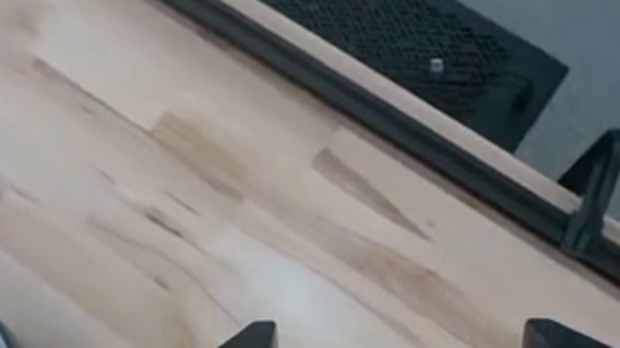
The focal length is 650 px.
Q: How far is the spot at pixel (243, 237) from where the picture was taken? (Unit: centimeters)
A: 47.1 centimeters
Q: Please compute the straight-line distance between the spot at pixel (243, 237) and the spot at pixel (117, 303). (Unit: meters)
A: 0.099 meters
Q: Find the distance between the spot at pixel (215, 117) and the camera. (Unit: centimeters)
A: 50.6 centimeters
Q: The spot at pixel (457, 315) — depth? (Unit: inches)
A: 17.5 inches
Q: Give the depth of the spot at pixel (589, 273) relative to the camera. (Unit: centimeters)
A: 45.3 centimeters
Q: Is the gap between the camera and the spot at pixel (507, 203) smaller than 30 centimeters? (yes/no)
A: no
